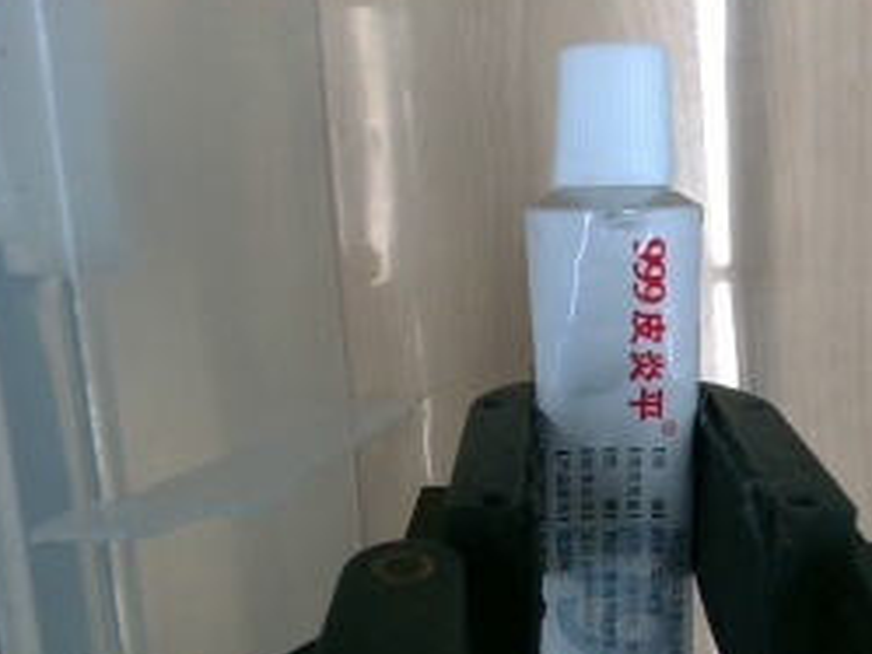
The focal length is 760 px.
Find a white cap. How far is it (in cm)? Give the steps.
Location: (611, 110)
Endpoints: (612, 43), (612, 183)
Size in pixels = 183 - 43 = 140 px
Actual size ~ 1.6 cm
Distance = focal length * actual size / size in pixels = 760 * 1.6 / 140 = 8.7 cm
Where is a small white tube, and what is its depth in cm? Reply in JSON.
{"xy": [611, 400], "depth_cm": 9.1}
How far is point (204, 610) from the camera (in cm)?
18.0
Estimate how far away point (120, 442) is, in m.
0.174
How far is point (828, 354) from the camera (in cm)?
17.0
